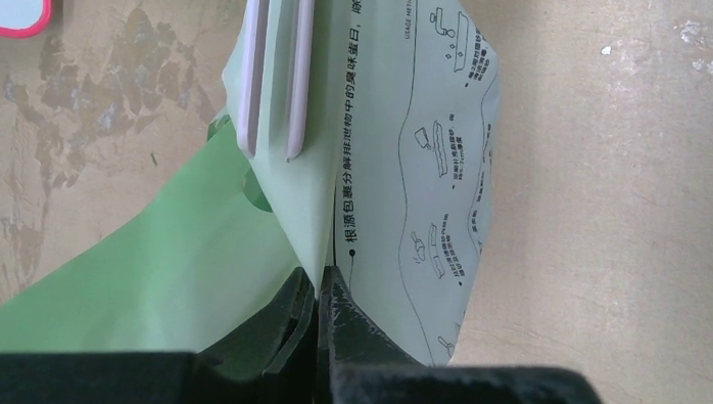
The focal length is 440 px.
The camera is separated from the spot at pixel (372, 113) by 16cm.
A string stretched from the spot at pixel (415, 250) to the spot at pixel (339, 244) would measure 4cm.
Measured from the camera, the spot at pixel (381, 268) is 17cm away.
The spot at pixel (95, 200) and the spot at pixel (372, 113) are 29cm apart.
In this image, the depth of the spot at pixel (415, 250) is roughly 18cm.
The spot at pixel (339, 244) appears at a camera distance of 15cm.
